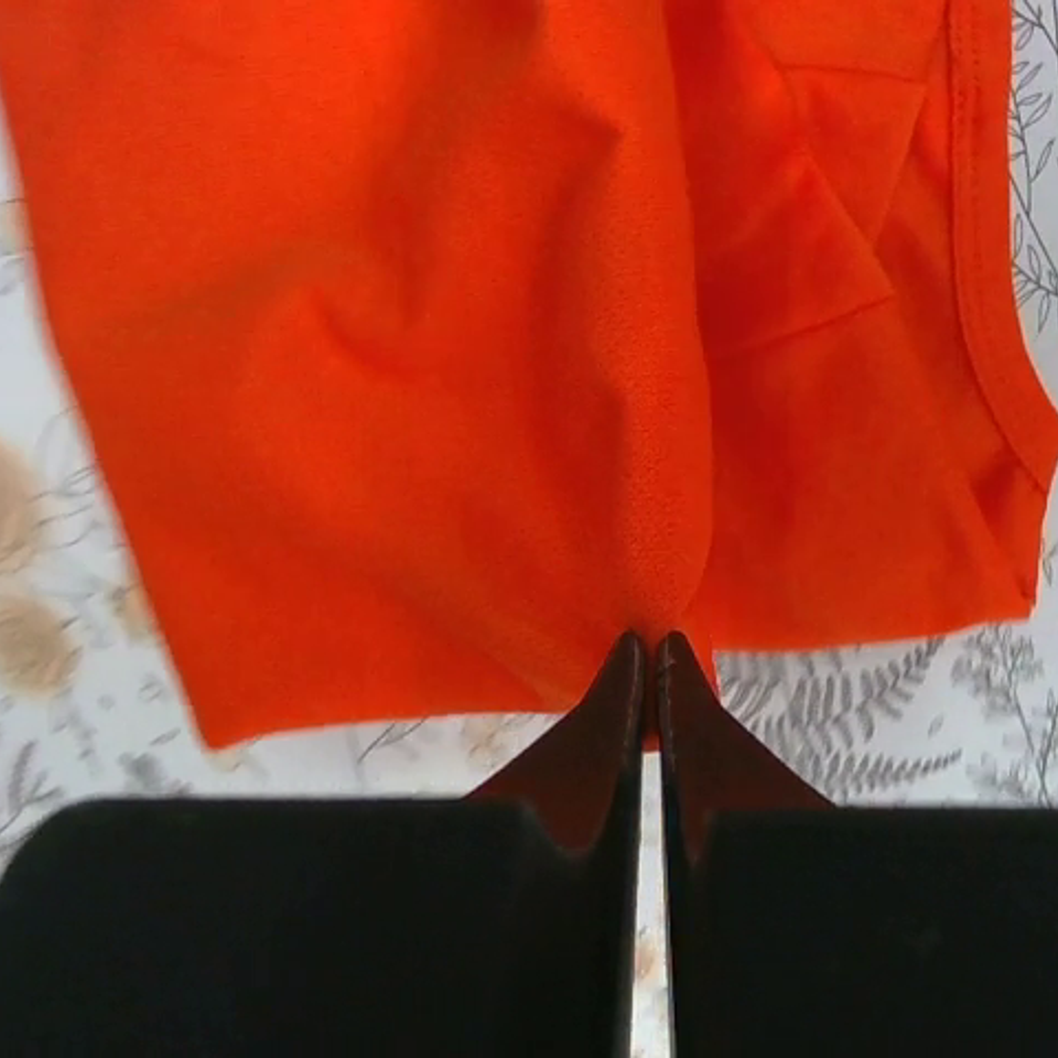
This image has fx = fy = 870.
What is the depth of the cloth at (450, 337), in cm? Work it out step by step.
Physical size ≈ 23.1 cm
Edges: (69, 377), (1008, 279)
Size in the image = √((1008 - 69)² + (377 - 279)²) = 944 px
Distance = focal length · physical size / size in the image = 870 · 23.1 / 944 = 21.3 cm
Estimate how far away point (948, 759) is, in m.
0.249
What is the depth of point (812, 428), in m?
0.214
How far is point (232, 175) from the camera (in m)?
0.198
